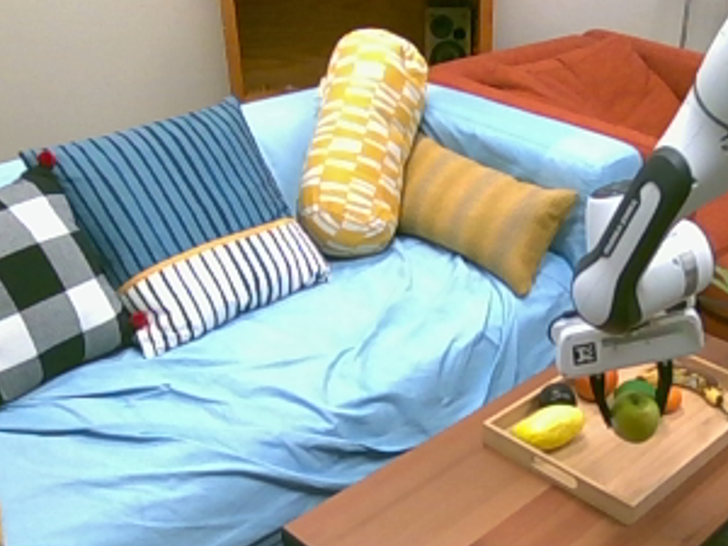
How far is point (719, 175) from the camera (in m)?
0.948
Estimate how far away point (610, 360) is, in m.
1.294
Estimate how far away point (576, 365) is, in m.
1.293
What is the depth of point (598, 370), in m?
1.300
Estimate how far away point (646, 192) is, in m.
0.989
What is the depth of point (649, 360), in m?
1.300
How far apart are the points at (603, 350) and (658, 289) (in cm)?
20.1
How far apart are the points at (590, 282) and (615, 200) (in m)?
0.128
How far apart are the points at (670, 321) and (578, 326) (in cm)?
12.0
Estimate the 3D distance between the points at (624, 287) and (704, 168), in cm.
16.5
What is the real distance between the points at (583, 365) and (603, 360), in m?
0.027
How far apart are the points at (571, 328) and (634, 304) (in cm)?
19.9
